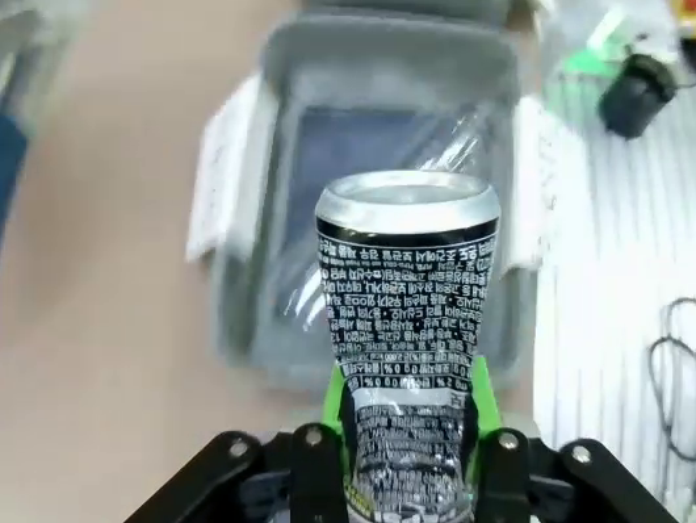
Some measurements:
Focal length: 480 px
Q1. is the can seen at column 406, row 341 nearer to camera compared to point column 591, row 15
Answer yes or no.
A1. Yes.

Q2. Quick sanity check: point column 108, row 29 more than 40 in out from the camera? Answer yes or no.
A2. No.

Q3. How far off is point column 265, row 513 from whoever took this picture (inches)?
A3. 4 in or so.

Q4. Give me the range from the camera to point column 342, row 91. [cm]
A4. Point column 342, row 91 sits about 45 cm away.

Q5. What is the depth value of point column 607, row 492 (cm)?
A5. Somewhere near 8 cm.

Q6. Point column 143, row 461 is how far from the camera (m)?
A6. The depth is 0.40 m.

